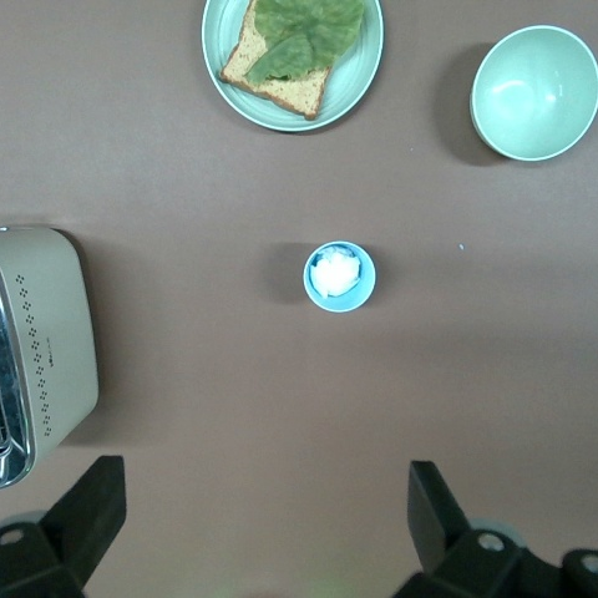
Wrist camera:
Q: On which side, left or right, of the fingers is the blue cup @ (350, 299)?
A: Right.
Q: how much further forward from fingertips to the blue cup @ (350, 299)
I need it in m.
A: 0.391 m.
